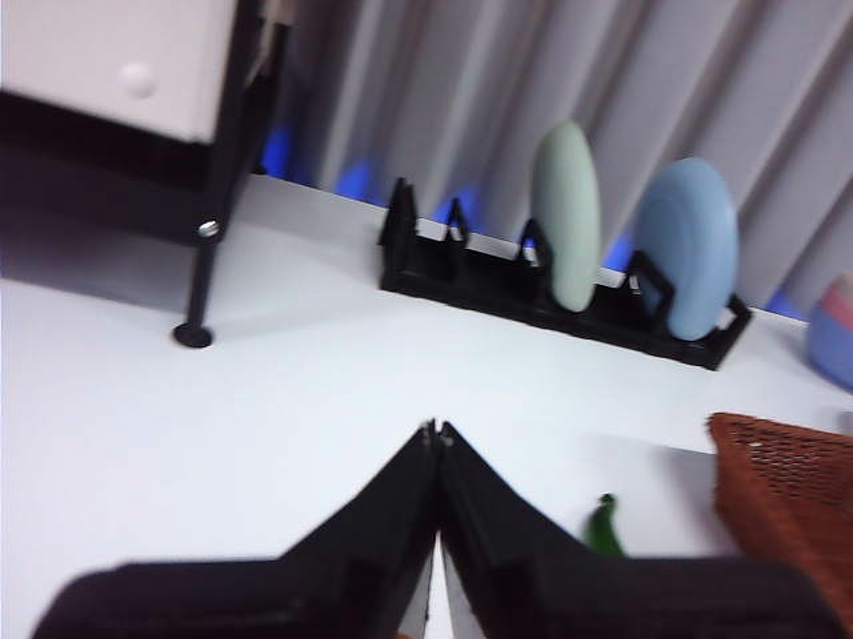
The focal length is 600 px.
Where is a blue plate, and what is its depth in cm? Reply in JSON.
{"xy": [687, 245], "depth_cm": 61.3}
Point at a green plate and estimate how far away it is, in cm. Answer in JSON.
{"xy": [567, 214], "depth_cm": 56.1}
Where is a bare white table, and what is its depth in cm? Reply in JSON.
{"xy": [268, 414], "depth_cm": 40.4}
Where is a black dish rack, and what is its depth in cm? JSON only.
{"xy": [493, 282], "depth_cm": 65.1}
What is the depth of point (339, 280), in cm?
58.6
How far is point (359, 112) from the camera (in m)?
0.726
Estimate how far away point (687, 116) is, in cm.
74.8
